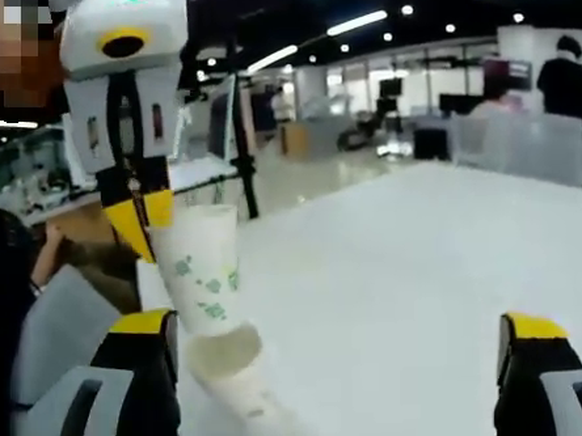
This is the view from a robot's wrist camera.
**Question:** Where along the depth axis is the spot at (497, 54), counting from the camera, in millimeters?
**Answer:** 3456mm.

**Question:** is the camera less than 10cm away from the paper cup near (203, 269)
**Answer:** Nope.

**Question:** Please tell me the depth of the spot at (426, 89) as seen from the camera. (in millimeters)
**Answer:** 4739mm.

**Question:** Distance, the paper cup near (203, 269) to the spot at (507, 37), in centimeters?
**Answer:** 555cm.

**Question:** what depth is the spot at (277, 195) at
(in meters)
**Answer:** 3.79m.

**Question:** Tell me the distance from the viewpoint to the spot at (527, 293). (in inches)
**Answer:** 12in.

